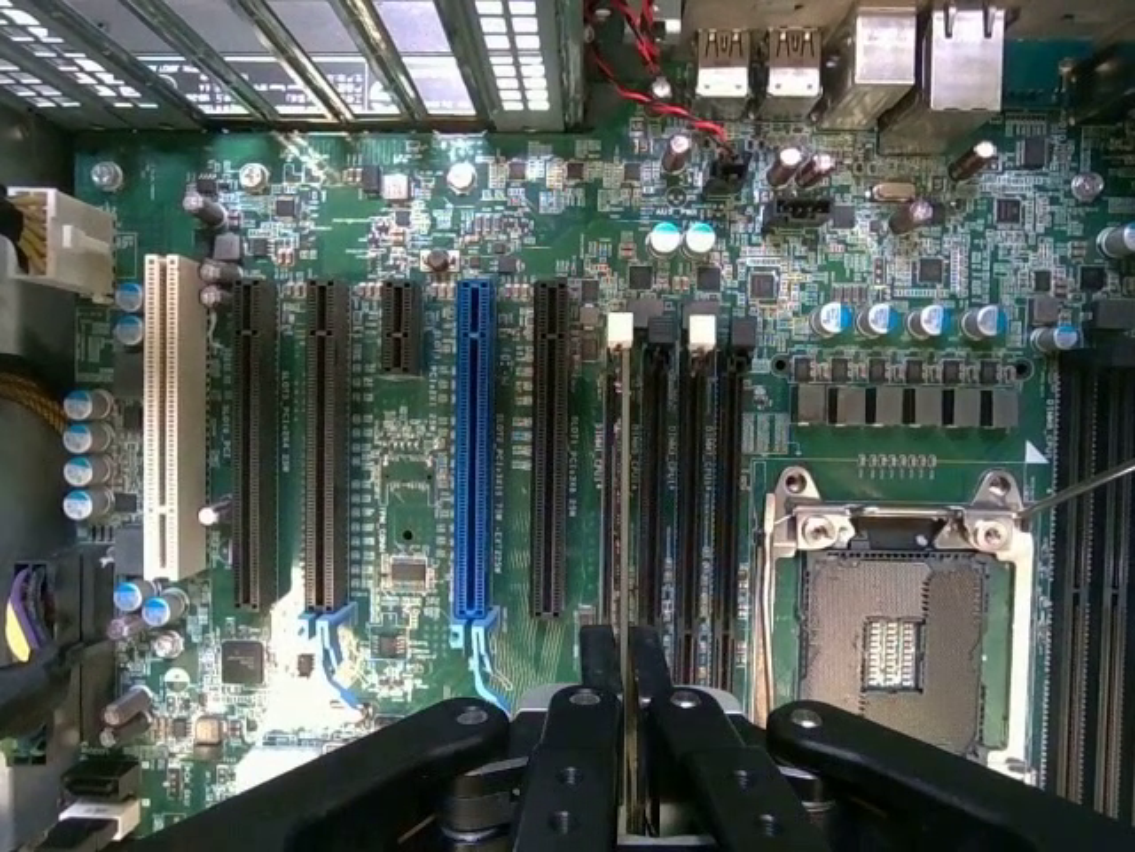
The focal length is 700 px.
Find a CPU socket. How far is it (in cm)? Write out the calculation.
Position in the image: (905, 622)
Endpoints: (753, 621), (1033, 626)
Size in pixels = sqrt((1033 - 753)^2 + (626 - 621)^2) = 280 px
Real size ≈ 7.8 cm
Depth = focal length * real size / size in pixels = 700 * 7.8 / 280 = 19.5 cm
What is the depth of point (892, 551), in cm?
19.0
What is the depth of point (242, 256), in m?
0.195
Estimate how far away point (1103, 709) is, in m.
0.189
